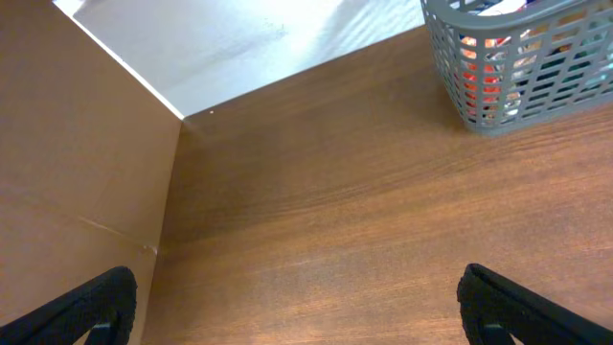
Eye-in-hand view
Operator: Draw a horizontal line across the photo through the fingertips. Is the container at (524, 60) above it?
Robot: Yes.
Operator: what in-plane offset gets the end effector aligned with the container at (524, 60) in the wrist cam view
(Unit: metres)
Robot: Centering the claw on the container means moving it 0.280 m right and 0.027 m up.
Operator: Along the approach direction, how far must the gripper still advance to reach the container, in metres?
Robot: The forward offset of the container from the gripper's fingertips along the approach axis is 0.350 m.
